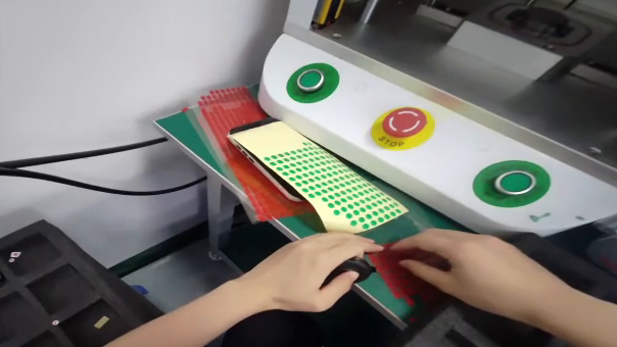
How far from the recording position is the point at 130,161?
0.515m

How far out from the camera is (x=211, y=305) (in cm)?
25.6

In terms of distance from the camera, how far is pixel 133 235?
62.1cm

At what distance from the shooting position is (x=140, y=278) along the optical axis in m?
0.804

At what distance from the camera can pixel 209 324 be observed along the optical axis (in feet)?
0.792

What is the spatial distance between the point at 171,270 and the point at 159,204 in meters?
0.341

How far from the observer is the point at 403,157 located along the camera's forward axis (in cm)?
39.6

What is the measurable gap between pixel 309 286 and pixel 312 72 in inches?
12.25

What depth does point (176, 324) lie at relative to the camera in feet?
0.779

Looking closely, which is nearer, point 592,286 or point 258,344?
point 592,286

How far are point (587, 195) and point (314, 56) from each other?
326mm

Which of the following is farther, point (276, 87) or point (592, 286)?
point (276, 87)

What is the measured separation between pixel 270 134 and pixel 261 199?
0.358 feet

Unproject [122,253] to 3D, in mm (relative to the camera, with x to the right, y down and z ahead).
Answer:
(-387, 212, 598)

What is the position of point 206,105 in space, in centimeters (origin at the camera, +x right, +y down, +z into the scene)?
(-13.9, -12.0, 45.9)

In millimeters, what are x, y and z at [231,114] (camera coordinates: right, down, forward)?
(-104, -102, 457)

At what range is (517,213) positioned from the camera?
0.366 meters

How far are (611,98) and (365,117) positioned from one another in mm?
240

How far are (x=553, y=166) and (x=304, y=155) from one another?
22.5 cm

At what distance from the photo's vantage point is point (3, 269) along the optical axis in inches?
11.62
